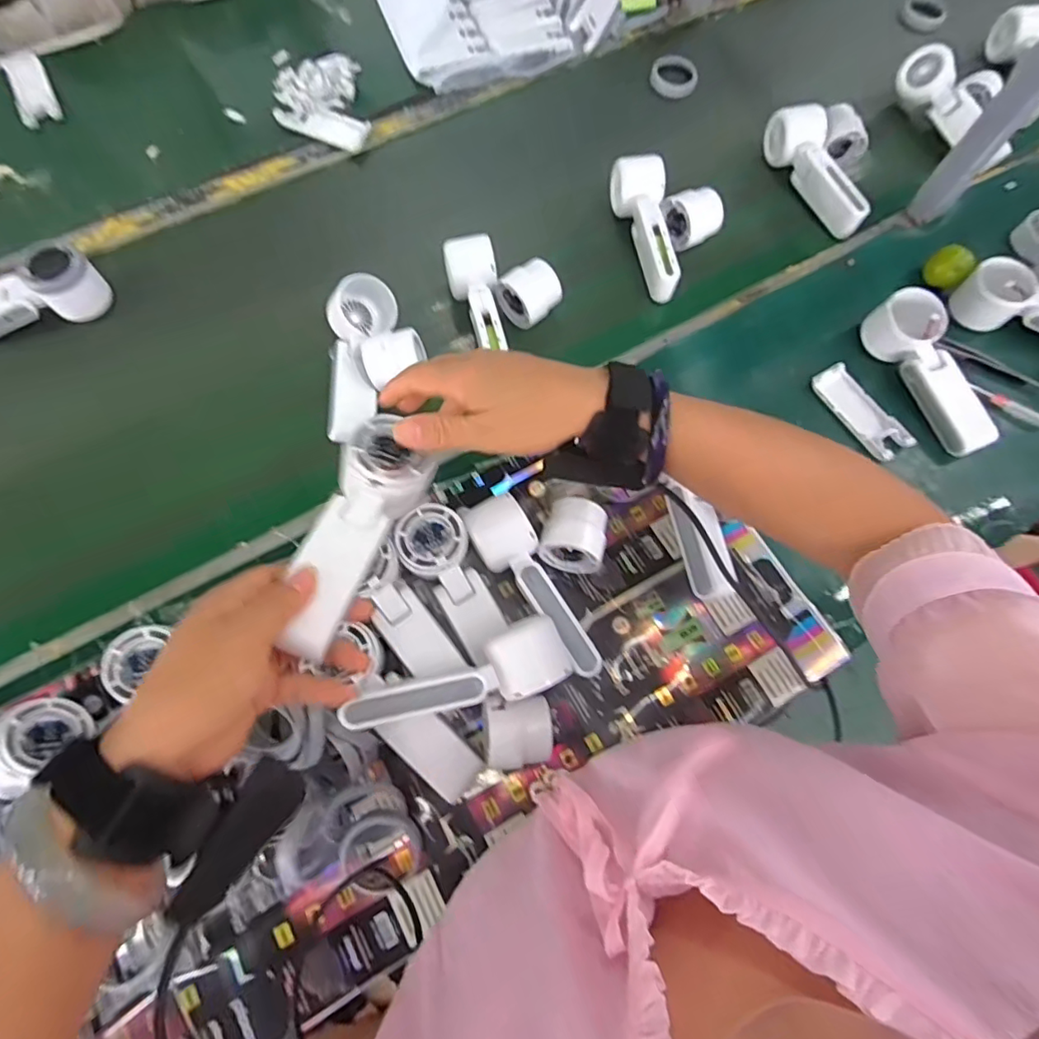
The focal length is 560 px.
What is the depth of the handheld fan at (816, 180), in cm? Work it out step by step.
Opposite edges: (784, 107), (843, 240)
Real span ≈ 16.9 cm
Apparent span = √((843 − 784)² + (240 − 107)²) = 145 px
Distance = focal length × real span / apparent span = 560 × 16.9 / 145 = 65.3 cm
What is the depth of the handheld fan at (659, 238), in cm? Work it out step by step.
Opposite edges: (658, 155), (658, 304)
Real span ≈ 16.4 cm
Apparent span = 304 − 155 = 149 px
Distance = focal length × real span / apparent span = 560 × 16.4 / 149 = 61.6 cm
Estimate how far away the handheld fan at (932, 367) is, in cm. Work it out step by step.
Opposite edges: (884, 300), (996, 441)
Real span ≈ 17.5 cm
Apparent span = √((996 − 884)² + (441 − 300)²) = 180 px
Distance = focal length × real span / apparent span = 560 × 17.5 / 180 = 54.4 cm
